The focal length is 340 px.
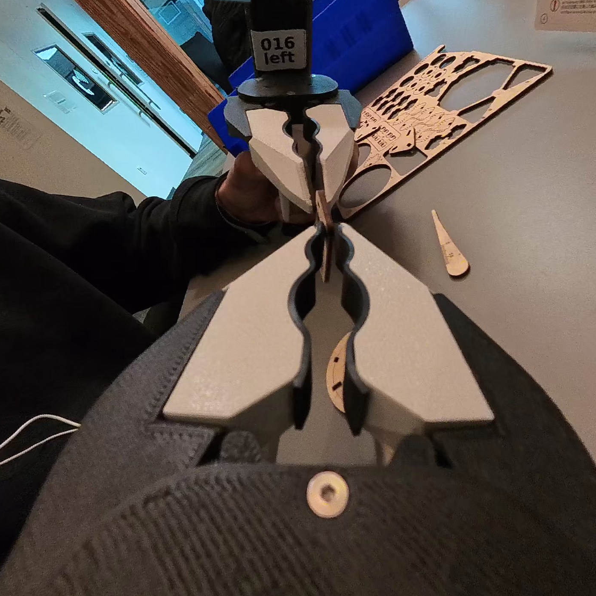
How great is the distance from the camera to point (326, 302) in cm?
24.3

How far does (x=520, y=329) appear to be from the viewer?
14.6 cm

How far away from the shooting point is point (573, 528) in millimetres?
51

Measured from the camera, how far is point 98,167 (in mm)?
3682

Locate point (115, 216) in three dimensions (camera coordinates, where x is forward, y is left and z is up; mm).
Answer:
(414, 207, 100)

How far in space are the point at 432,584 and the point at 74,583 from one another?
1.71 inches

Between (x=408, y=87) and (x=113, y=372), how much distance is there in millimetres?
412

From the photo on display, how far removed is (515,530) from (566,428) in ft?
0.082

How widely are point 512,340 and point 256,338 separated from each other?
0.399ft

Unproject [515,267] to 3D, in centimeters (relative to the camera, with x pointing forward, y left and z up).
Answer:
(16.1, -11.0, 1.6)

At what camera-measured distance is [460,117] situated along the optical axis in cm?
24.8

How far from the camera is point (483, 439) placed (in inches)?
2.43

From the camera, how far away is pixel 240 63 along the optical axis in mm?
1807

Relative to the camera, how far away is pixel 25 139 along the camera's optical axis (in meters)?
3.445

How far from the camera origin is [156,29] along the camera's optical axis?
5.176 feet

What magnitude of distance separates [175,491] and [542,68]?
12.66 inches

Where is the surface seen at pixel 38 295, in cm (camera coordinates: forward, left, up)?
(33.6, 22.8, 0.7)
